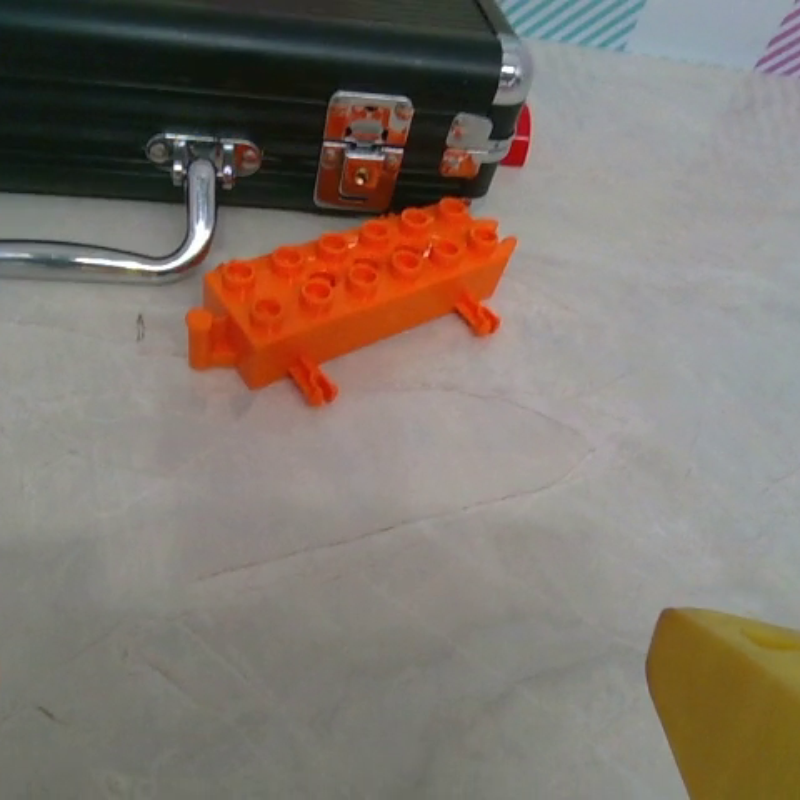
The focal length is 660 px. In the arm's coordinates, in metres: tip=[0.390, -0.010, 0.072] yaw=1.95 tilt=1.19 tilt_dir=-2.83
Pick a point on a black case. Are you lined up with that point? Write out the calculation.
Black case: pixel (122, 75)
Going straight down, the gripper lands at: (278, 747)
Error right in the image ~ -0.057 m
Error up in the image ~ 0.165 m
Image right, in the arm's axes = (cos(yaw), sin(yaw)) = (cos(1.95), sin(1.95)) = (-0.370, 0.929)
Image up, in the arm's axes = (-sin(yaw), cos(yaw)) = (-0.929, -0.370)
Move = error right * image right + error up * image up = -0.057 * (-0.370, 0.929) + 0.165 * (-0.929, -0.370) = (-0.132, -0.114) m
Target = tip + move = (0.390, -0.010) + (-0.132, -0.114) = (0.258, -0.124) m
Distance to move = sqrt((-0.132)**2 + (-0.114)**2) = 0.174 m
Lined up (within 0.02 m)? 0.174 >= 0.02, so no
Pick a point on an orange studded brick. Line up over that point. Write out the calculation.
Orange studded brick: pixel (355, 292)
Going straight down, the gripper lands at: (278, 747)
Error right in the image ~ 0.017 m
Error up in the image ~ 0.116 m
Image right, in the arm's axes = (cos(yaw), sin(yaw)) = (cos(1.95), sin(1.95)) = (-0.370, 0.929)
Image up, in the arm's axes = (-sin(yaw), cos(yaw)) = (-0.929, -0.370)
Move = error right * image right + error up * image up = 0.017 * (-0.370, 0.929) + 0.116 * (-0.929, -0.370) = (-0.114, -0.027) m
Target = tip + move = (0.390, -0.010) + (-0.114, -0.027) = (0.276, -0.037) m
Distance to move = sqrt((-0.114)**2 + (-0.027)**2) = 0.117 m
Already lined up (within 0.02 m)? 0.117 >= 0.02, so no
